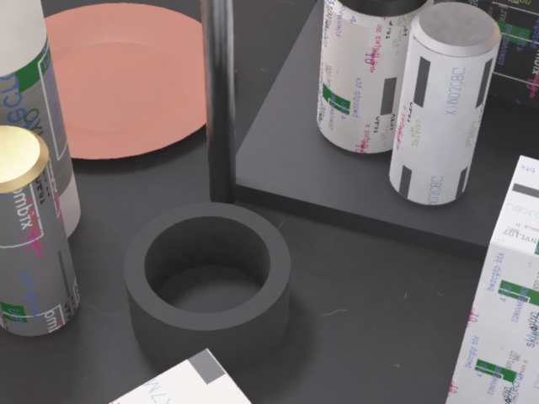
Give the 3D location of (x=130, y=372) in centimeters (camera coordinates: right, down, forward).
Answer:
(-8.4, 10.3, 56.9)

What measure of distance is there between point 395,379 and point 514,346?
0.13 metres

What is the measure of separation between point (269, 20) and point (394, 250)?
0.903 ft

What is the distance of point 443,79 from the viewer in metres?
0.56

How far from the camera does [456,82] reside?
1.846ft

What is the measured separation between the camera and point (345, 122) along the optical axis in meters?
0.66

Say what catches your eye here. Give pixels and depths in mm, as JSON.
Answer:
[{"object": "plate", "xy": [126, 77], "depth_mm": 756}]

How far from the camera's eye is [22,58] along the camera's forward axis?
20.77 inches

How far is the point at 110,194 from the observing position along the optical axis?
67.2cm

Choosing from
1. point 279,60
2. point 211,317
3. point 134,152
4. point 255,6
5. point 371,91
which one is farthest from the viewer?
point 255,6

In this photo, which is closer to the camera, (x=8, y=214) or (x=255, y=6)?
(x=8, y=214)

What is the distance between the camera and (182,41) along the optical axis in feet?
2.56

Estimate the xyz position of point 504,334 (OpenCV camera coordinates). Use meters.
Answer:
(0.112, 0.063, 0.451)

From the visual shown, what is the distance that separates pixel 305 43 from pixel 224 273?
23.7 centimetres

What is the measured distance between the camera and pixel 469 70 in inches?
21.92

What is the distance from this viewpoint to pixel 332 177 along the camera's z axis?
26.10 inches

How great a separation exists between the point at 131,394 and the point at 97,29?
1.338 feet

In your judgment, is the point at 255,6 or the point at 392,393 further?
the point at 255,6
